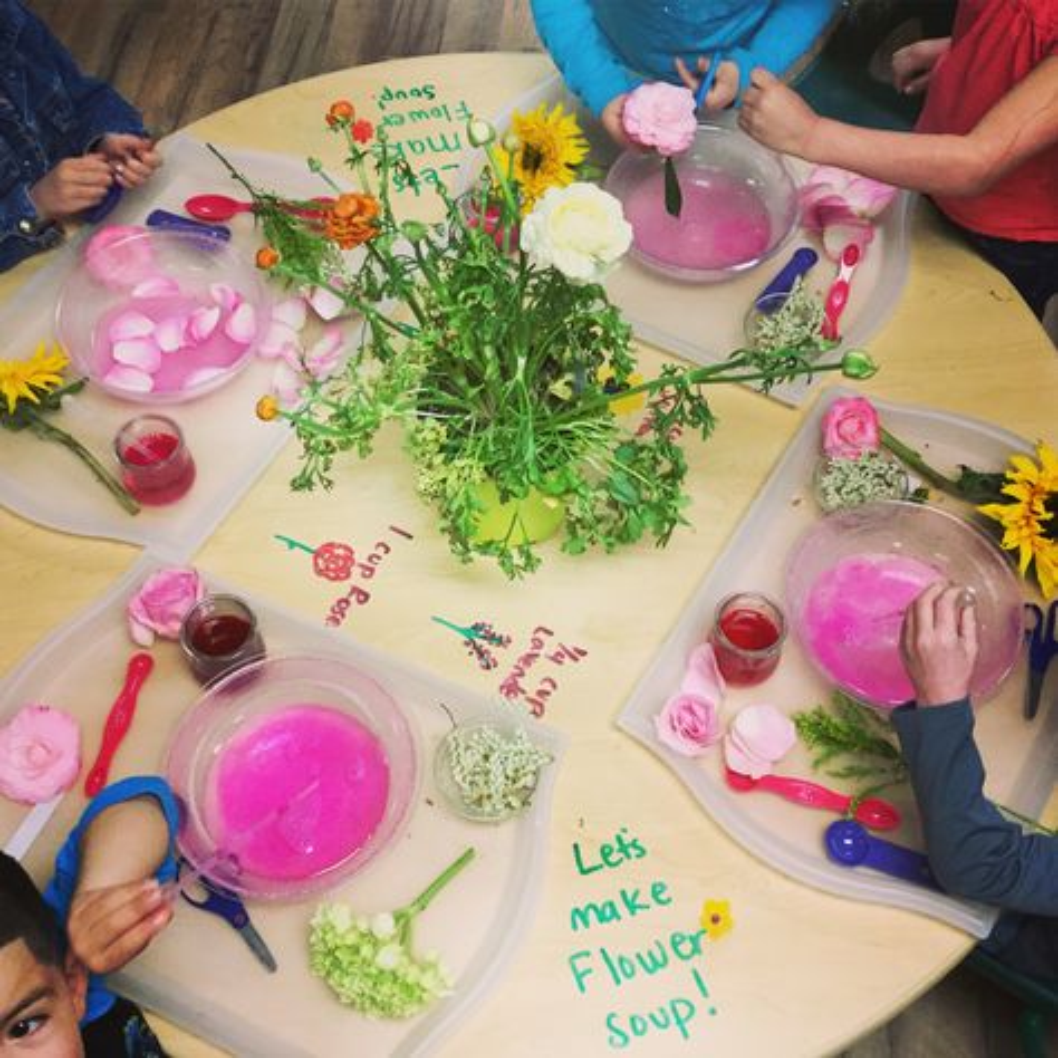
1. Could you tell me how long the plastic measuring spoon near 820,797 is in the real world?
0.13 meters.
2. If I drew a straight line from the blue-handled scissors near 231,916 to the plastic measuring spoon near 820,797, how long would it be?
0.43 meters.
3. Please work out how wide the white plastic tray near 806,688 is.
0.37 meters.
4. So how far away from us is the flower bouquet in this picture?
1.27 meters.
5. Is the bowl of pink liquid near 291,775 more than 0.3 meters wide, edge to edge?
No.
